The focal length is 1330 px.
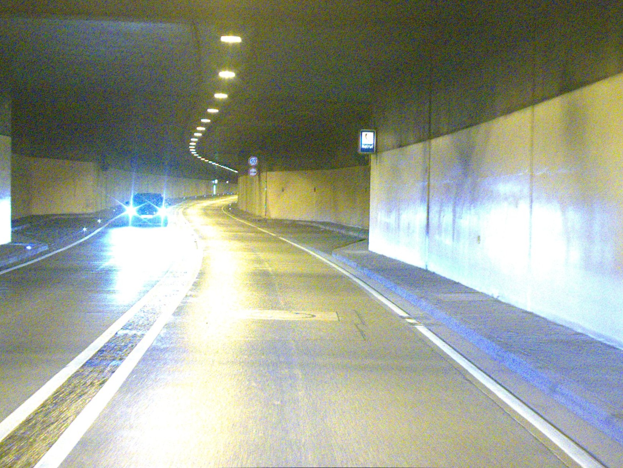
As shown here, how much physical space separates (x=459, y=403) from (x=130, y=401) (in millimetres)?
2457

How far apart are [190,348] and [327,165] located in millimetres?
55171

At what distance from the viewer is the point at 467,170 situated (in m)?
23.4

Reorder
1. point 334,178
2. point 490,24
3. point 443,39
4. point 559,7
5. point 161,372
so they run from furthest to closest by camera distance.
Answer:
point 334,178 → point 443,39 → point 490,24 → point 559,7 → point 161,372

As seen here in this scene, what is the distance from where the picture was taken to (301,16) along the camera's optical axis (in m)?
25.5

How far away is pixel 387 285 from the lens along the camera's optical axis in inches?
911

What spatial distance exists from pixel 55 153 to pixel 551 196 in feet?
171

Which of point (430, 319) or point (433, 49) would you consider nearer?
point (430, 319)

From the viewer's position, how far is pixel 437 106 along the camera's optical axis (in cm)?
2723

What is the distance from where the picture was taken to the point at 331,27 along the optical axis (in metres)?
27.2

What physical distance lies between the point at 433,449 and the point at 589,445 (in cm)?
103

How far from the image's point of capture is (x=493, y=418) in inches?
370

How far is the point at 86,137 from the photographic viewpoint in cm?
7041

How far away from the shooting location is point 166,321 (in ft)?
52.0

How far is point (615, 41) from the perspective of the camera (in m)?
13.2

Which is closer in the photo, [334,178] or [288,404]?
[288,404]

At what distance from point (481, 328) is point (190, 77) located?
2736cm

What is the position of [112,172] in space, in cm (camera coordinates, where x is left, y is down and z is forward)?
(1187, -367, 7986)

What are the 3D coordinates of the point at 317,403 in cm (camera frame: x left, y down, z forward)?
(-5, 124, 984)

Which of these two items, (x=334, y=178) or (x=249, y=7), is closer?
(x=249, y=7)

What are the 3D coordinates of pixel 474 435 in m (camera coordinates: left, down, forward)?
(-1.06, 1.30, 8.69)

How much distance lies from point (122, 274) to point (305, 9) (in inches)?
235

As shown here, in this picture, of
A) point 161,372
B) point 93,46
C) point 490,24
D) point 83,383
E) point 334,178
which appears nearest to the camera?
point 83,383
